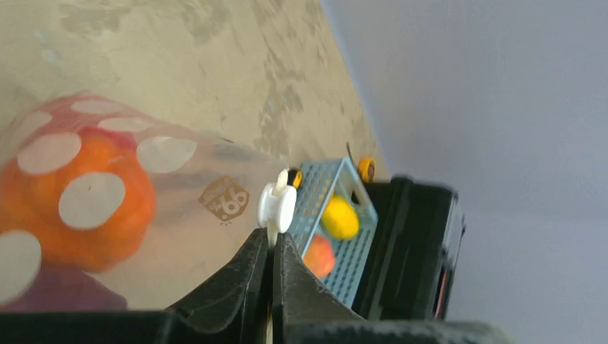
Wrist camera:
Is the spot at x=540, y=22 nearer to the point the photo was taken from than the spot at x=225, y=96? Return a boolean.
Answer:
false
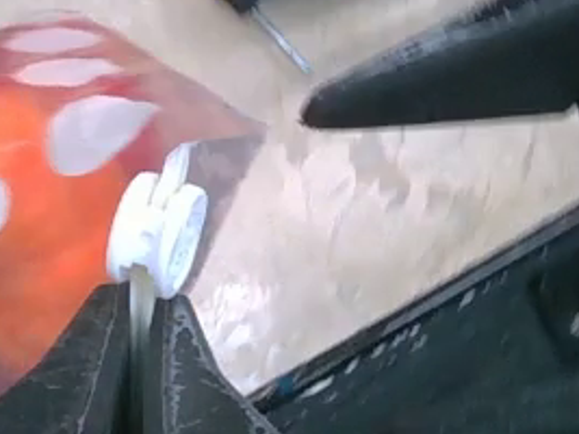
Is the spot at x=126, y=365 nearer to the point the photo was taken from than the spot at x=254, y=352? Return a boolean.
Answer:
true
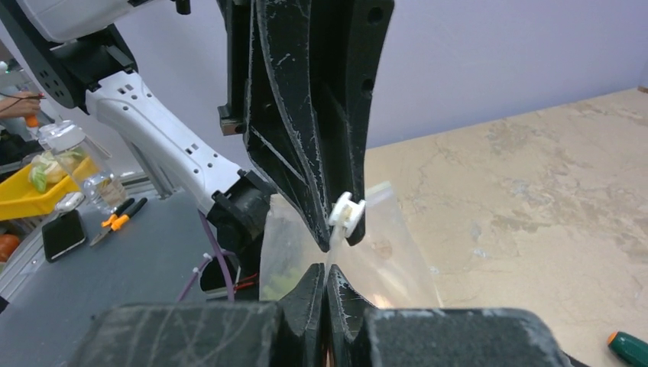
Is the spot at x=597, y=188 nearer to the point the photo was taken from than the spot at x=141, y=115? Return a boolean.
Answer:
false
